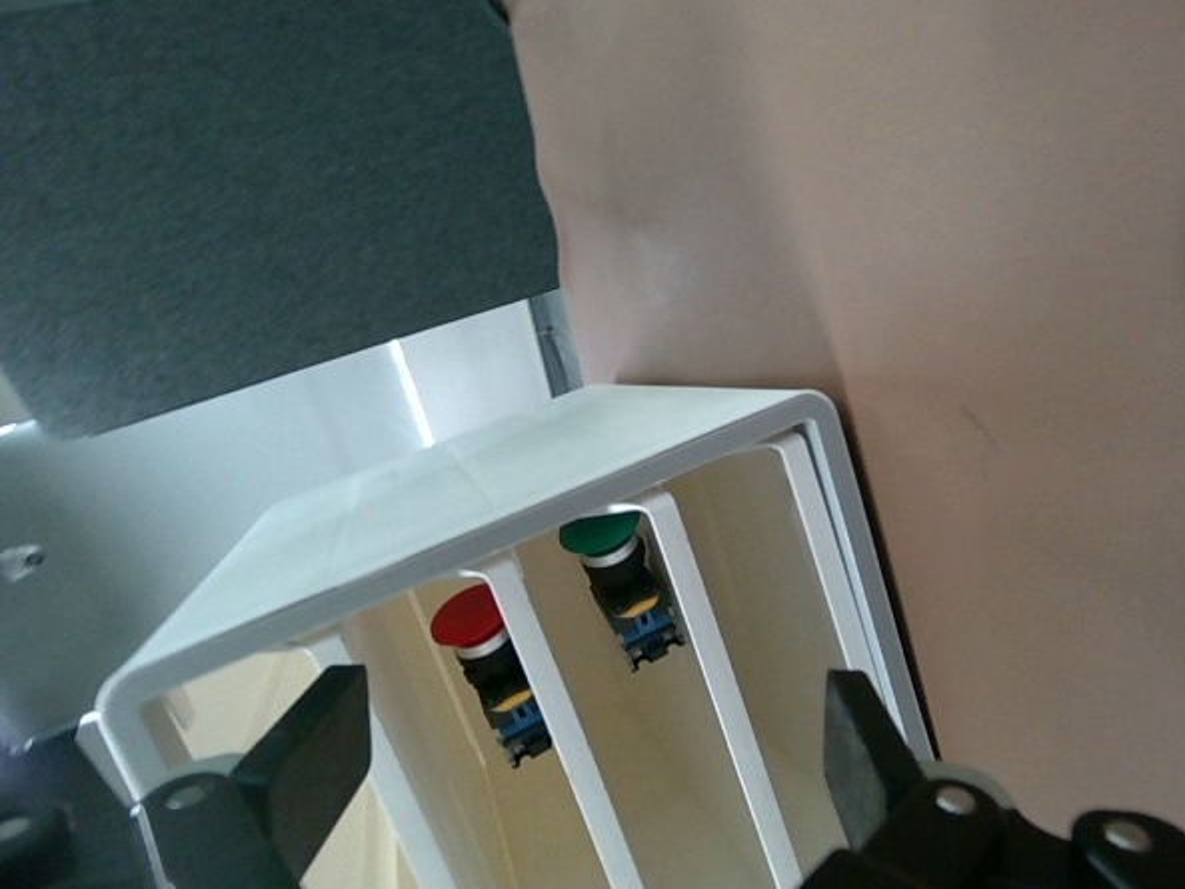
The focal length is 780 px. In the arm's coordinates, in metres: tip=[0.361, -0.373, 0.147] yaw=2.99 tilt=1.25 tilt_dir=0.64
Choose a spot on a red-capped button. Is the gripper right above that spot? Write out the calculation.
Red-capped button: at (470, 628)
Going straight down, the gripper lands at: (1124, 456)
Gap right in the picture ≈ -0.113 m
Gap up in the picture ≈ -0.143 m
Picture right, in the arm's axes = (cos(yaw), sin(yaw)) = (cos(2.99), sin(2.99)) = (-0.989, 0.151)
Picture up, in the arm's axes = (-sin(yaw), cos(yaw)) = (-0.151, -0.989)
Move = gap right * picture right + gap up * picture up = -0.113 * (-0.989, 0.151) + (-0.143) * (-0.151, -0.989) = (0.133, 0.124) m
Target = tip + move = (0.361, -0.373) + (0.133, 0.124) = (0.494, -0.249) m
Distance to move = sqrt(0.133^2 + 0.124^2) = 0.182 m
Lined up (within 0.02 m)? 0.182 >= 0.02, so no
